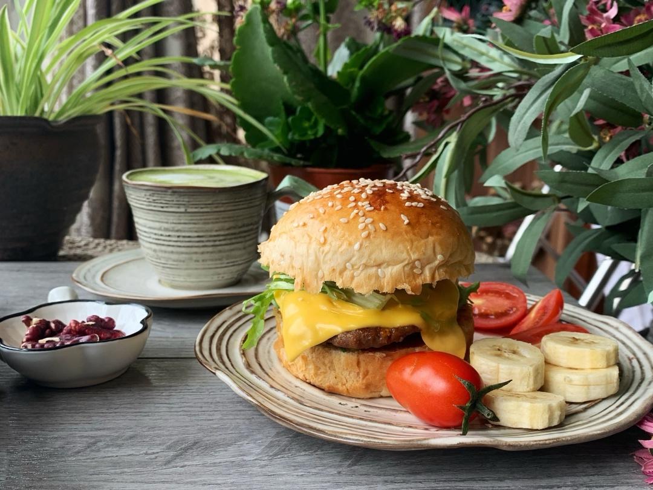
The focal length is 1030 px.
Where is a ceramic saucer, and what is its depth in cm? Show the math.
Pixel: (148, 287)
Opposite edges: (72, 274), (260, 291)
Apparent size = √((260 − 72)² + (291 − 274)²) = 189 px
Real size ≈ 12.0 cm
Depth = focal length × real size / apparent size = 1030 × 12.0 / 189 = 65.4 cm
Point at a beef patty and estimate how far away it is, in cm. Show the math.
Pixel: (390, 334)
Opposite edges: (326, 342), (473, 319)
Apparent size = √((473 − 326)² + (342 − 319)²) = 149 px
Real size ≈ 7.6 cm
Depth = focal length × real size / apparent size = 1030 × 7.6 / 149 = 52.5 cm
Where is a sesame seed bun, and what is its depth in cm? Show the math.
Pixel: (370, 238)
Opposite edges: (260, 244), (470, 238)
Apparent size = √((470 − 260)² + (244 − 238)²) = 210 px
Real size ≈ 10.7 cm
Depth = focal length × real size / apparent size = 1030 × 10.7 / 210 = 52.5 cm
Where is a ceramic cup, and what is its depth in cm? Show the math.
Pixel: (199, 222)
Opposite edges: (133, 215), (259, 227)
Apparent size = √((259 − 133)² + (227 − 215)²) = 127 px
Real size ≈ 7.8 cm
Depth = focal length × real size / apparent size = 1030 × 7.8 / 127 = 63.3 cm
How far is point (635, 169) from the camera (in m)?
0.535
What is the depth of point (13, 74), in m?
0.712
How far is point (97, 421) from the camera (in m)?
0.488
